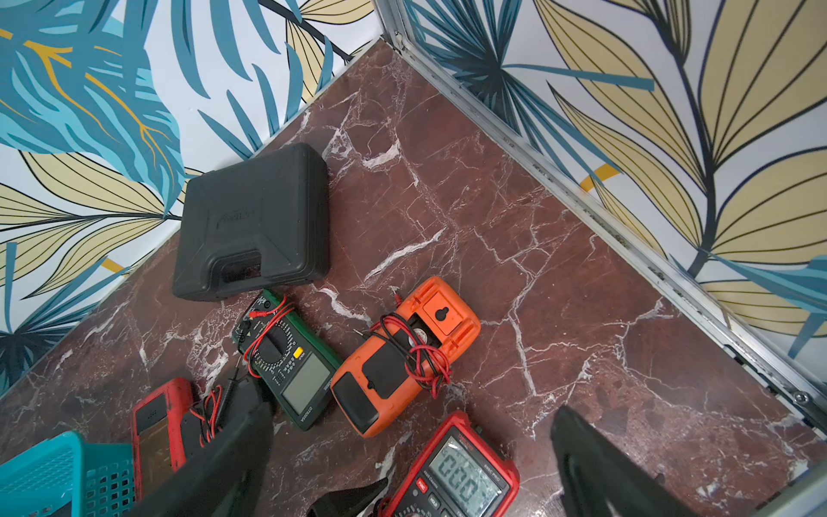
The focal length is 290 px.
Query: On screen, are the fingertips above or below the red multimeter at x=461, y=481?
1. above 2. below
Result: 1.
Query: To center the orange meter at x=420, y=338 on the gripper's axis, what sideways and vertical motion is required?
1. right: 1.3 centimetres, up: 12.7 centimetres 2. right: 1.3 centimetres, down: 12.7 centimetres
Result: 2.
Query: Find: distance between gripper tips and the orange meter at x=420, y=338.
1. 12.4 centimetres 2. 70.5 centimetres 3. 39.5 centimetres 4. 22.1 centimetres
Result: 4.
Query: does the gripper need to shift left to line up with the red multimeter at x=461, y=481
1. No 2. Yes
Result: 1.
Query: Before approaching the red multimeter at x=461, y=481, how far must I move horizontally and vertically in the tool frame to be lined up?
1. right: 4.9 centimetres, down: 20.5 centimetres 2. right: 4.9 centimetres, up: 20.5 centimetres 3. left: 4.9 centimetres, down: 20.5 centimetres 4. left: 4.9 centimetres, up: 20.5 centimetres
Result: 1.
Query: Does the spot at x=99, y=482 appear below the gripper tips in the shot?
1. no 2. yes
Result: 2.
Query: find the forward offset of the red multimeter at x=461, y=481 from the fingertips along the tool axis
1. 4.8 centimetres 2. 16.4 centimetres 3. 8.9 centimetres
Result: 3.
